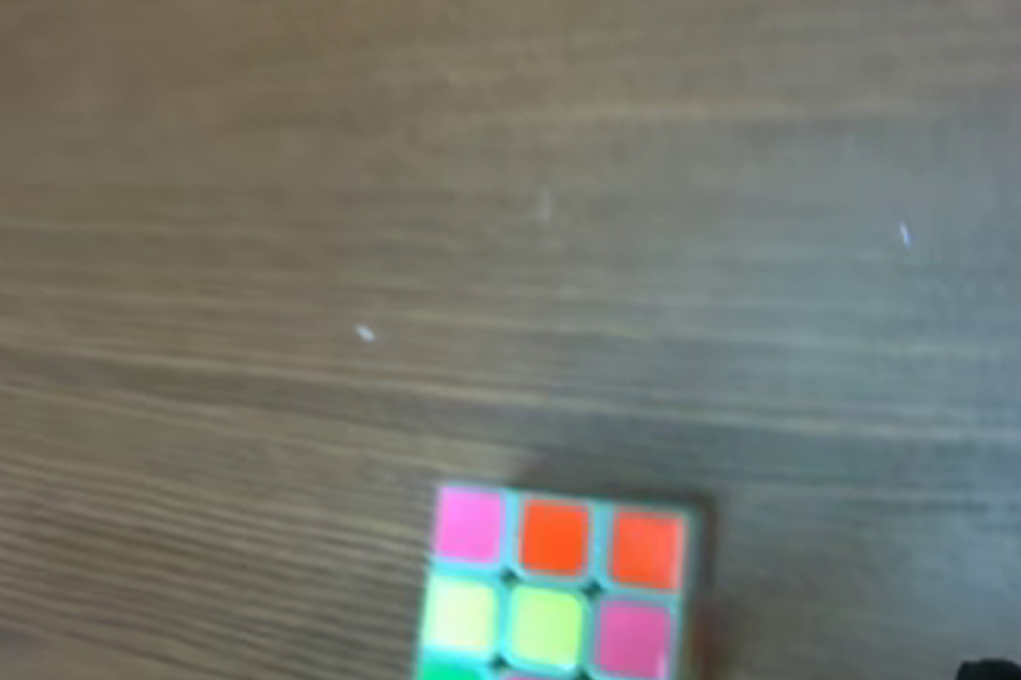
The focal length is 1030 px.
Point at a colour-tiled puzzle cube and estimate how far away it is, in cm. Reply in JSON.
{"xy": [551, 659], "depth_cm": 21.6}
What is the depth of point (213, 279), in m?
0.330
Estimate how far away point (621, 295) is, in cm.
28.2
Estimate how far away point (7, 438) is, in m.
0.349
